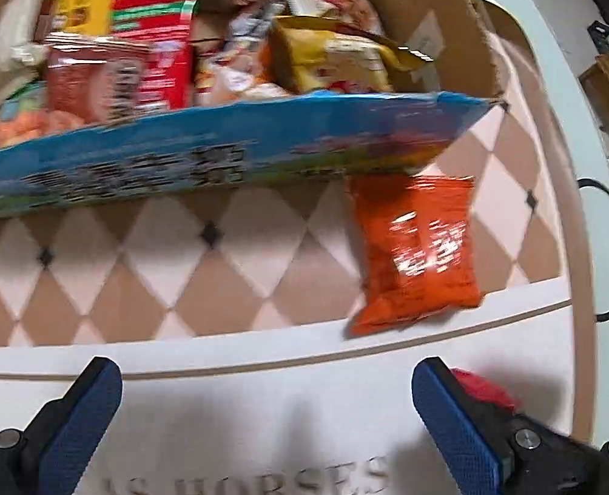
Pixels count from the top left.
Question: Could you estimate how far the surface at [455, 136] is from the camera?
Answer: About 16.6 centimetres

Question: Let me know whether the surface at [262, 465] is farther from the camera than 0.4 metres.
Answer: No

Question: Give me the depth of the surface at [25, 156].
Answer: About 11.6 centimetres

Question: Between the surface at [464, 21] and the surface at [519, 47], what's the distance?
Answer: About 18.8 centimetres

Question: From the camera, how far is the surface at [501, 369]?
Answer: About 23.0 centimetres

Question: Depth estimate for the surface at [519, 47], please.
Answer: About 26.9 centimetres

